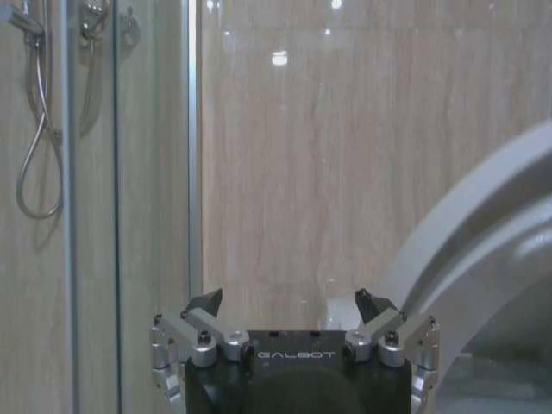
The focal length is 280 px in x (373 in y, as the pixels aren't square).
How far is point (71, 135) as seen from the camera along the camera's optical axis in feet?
1.281

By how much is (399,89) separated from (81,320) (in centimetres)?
88.1

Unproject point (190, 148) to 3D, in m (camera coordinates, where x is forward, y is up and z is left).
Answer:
(0.782, 0.127, 0.242)

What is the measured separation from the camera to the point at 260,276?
823 millimetres

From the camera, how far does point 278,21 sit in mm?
843

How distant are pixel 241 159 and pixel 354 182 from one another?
1.109ft

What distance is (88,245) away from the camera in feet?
1.316

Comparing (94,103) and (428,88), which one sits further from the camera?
(428,88)

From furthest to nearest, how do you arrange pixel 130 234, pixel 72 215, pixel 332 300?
pixel 332 300 > pixel 130 234 > pixel 72 215

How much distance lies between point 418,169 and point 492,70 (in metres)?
0.317

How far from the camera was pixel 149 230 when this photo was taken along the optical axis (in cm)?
58.7

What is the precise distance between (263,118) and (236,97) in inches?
3.65

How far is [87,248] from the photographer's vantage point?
1.310 ft

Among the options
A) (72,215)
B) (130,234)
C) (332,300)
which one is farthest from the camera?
(332,300)

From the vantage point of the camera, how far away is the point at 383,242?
83.4cm

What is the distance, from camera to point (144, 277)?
56.5 centimetres

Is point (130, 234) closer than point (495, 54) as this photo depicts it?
Yes

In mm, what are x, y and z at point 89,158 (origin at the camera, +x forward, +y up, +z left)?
(413, 57, 276)

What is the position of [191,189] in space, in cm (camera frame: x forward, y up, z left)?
(77.7, 4.3, 23.8)

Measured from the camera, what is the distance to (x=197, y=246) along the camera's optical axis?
2.633 feet

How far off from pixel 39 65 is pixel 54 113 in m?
0.113

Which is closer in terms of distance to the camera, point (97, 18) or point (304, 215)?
point (97, 18)

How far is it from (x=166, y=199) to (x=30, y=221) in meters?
0.525
